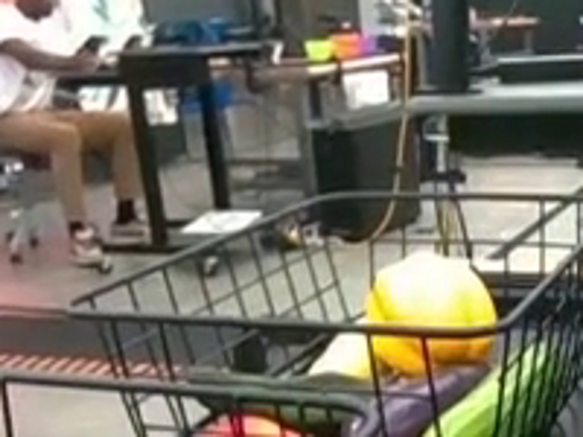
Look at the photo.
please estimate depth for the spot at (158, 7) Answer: 4.31 m
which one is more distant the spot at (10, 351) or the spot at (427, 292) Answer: The spot at (10, 351)
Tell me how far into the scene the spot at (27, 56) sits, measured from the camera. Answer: 4.89 m
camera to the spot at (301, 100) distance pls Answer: 5.20 m
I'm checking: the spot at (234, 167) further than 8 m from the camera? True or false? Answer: False
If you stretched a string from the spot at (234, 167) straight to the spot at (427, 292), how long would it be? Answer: 4.98 m
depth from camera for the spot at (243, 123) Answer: 5.52 m
